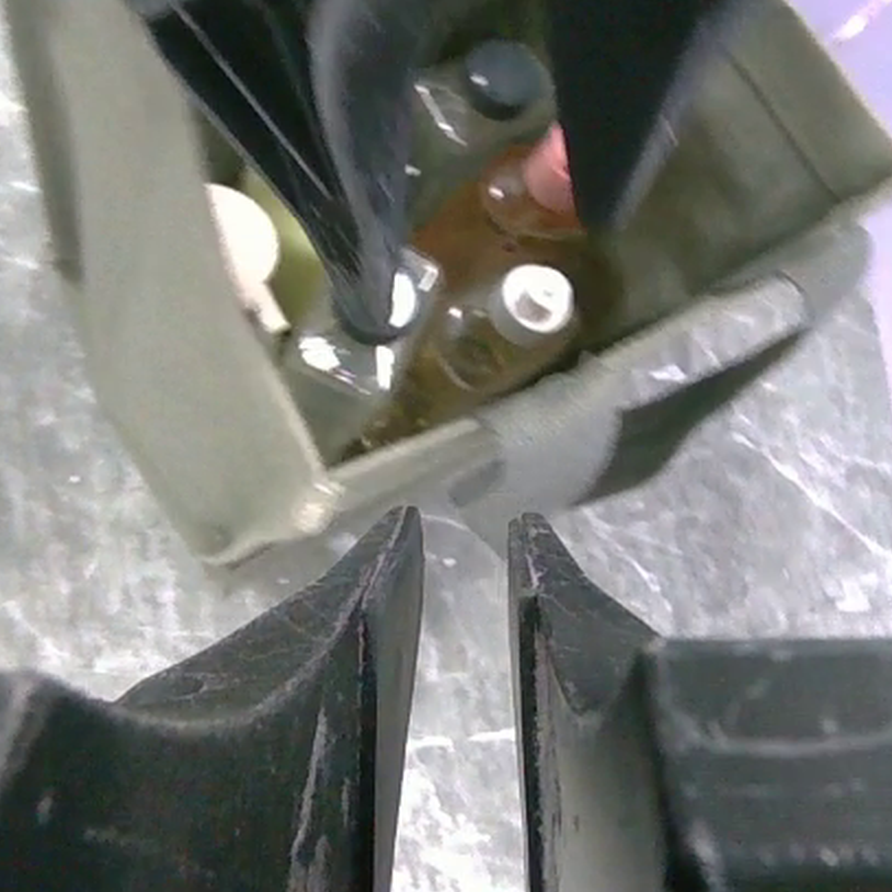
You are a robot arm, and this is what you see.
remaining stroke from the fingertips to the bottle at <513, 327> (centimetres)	18.5
